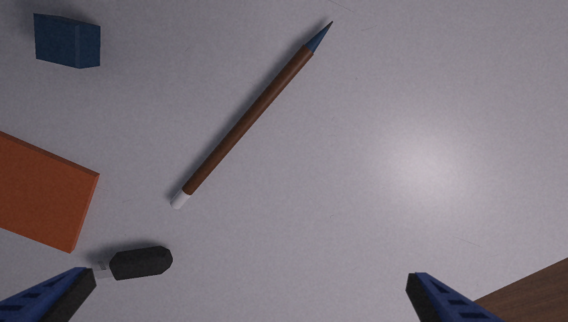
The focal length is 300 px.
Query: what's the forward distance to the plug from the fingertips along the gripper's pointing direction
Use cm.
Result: 8.9 centimetres
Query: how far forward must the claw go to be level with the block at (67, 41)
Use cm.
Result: 8.0 centimetres
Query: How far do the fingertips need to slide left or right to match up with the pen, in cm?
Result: 1.0 centimetres left
